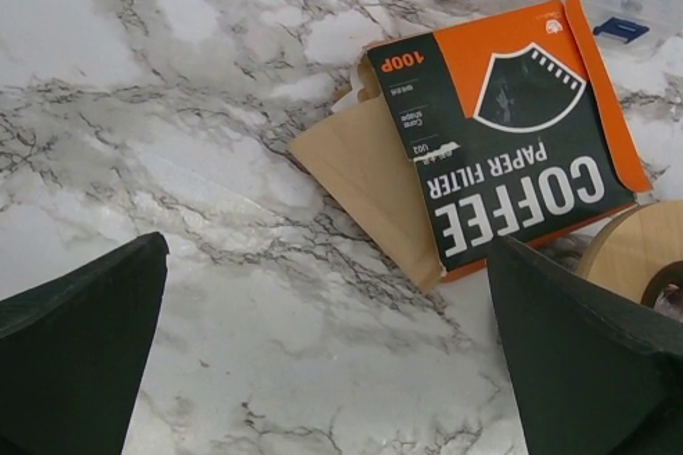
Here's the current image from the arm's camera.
Left/right offset of the round wooden disc with respect to the end effector? (in cm) Format: JSON Count right as positive. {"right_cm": 15}
How far ahead of your fingertips is the round wooden disc, counting only the way the gripper faces? (in cm) Format: JSON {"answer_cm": 6}
